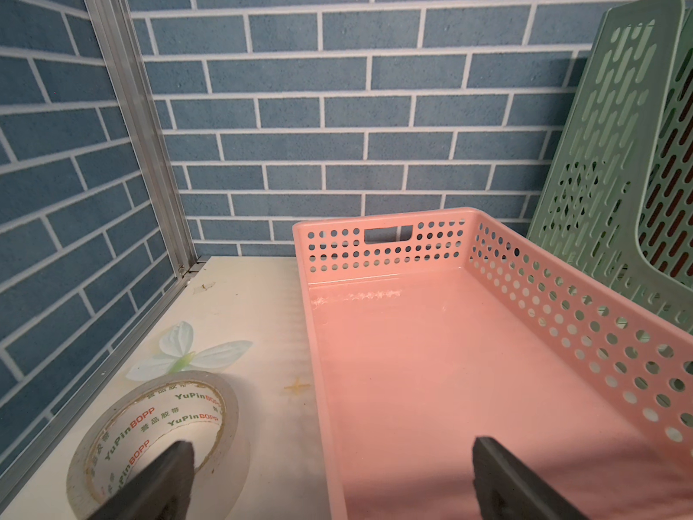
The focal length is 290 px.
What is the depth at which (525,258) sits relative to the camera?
0.310 metres

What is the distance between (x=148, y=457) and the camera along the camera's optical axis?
212 millimetres

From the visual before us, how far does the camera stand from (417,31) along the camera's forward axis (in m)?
0.354

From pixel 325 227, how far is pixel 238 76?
221 mm

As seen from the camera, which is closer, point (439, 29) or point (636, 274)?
point (636, 274)

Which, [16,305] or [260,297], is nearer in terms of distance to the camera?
[16,305]

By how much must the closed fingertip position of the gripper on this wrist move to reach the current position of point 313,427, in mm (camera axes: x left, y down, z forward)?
(24, 73, 136)

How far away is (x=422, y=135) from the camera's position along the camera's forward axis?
40.6cm

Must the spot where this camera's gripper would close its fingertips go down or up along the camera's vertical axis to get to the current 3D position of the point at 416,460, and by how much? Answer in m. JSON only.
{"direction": "down", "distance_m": 0.075}

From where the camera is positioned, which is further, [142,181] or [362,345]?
[142,181]

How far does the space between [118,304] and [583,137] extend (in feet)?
1.902

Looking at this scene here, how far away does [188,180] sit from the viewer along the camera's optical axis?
448 mm

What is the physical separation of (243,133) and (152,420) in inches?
13.62

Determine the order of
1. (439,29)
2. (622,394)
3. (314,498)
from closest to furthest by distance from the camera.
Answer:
(314,498), (622,394), (439,29)

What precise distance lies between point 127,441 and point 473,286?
377 mm

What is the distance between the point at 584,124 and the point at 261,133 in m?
0.385

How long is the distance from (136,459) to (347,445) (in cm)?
15.9

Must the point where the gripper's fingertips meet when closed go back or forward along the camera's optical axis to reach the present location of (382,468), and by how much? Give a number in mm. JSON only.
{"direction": "forward", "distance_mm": 99}

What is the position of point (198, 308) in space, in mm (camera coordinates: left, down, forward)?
(195, 60, 372)

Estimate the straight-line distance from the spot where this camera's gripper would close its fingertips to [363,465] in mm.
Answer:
127

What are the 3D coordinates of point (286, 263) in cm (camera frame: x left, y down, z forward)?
(9.8, 0.7, 46.4)

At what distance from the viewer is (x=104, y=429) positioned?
18.4 cm

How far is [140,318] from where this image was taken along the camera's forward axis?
40.6 centimetres

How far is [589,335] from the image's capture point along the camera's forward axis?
25.0 centimetres

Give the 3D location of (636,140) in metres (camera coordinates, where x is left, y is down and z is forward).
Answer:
(-0.250, -0.097, 0.264)

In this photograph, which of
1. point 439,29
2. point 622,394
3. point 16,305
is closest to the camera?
point 622,394

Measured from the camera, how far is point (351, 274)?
1.278ft
